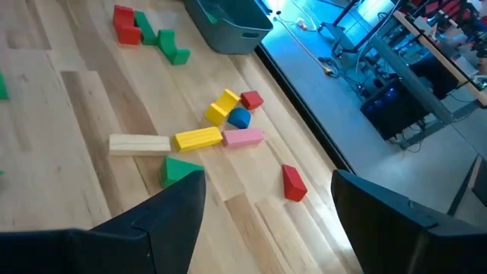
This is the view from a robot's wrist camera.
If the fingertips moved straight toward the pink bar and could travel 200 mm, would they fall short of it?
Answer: Yep.
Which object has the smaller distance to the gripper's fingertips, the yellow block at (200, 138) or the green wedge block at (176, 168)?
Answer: The green wedge block.
